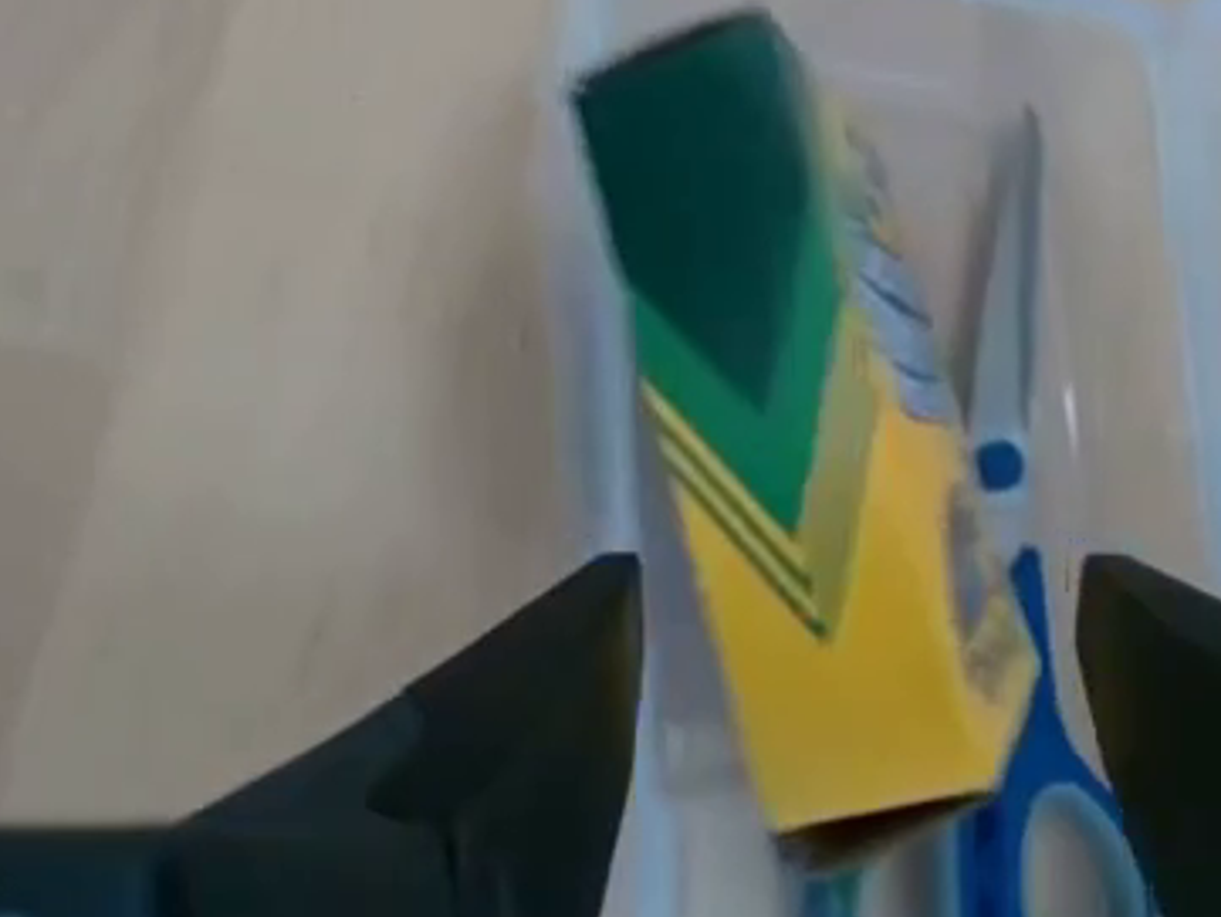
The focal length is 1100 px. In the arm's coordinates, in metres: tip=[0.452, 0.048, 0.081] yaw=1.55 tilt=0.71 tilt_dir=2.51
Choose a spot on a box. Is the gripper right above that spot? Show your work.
Box: pixel (782, 512)
Spot straight below the gripper: (714, 637)
Error right in the image ≈ 0.007 m
Error up in the image ≈ 0.015 m
Image right, in the arm's axes = (cos(yaw), sin(yaw)) = (cos(1.55), sin(1.55)) = (0.021, 1.000)
Image up, in the arm's axes = (-sin(yaw), cos(yaw)) = (-1.000, 0.021)
Move = error right · image right + error up · image up = 0.007 · (0.021, 1.000) + 0.015 · (-1.000, 0.021) = (-0.015, 0.007) m
Target = tip + move = (0.452, 0.048) + (-0.015, 0.007) = (0.437, 0.055) m
Length of the move = √((-0.015)² + 0.007²) = 0.017 m
Lined up (within 0.02 m)? 0.017 < 0.02, so yes
